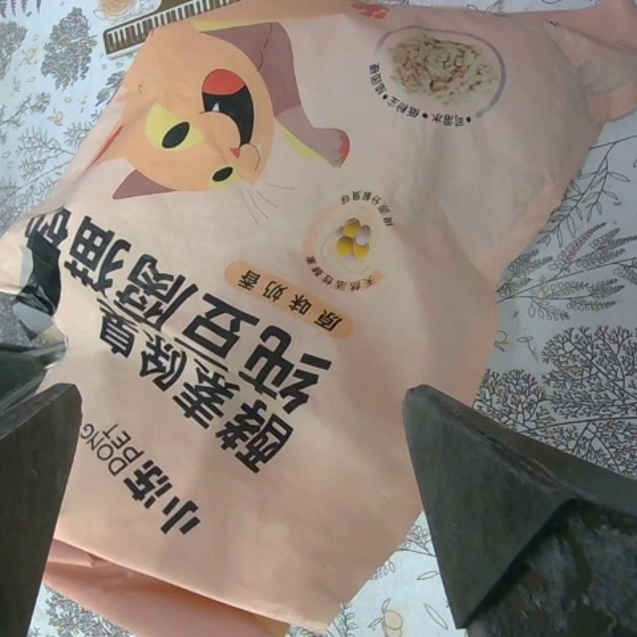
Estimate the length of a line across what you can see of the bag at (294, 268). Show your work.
Real size ≈ 18.4 cm
Edges: (80, 153), (483, 370)
Size in the image = √((483 - 80)² + (370 - 153)²) = 458 px
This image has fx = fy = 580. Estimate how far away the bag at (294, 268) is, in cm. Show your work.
Depth = focal length · real size / size in the image = 580 · 18.4 / 458 = 23.3 cm
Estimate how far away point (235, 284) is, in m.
0.214
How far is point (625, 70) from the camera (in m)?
0.240
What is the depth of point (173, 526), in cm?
19.2
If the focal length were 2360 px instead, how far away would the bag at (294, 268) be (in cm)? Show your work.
Depth = focal length · real size / size in the image = 2360 · 18.4 / 458 = 94.8 cm
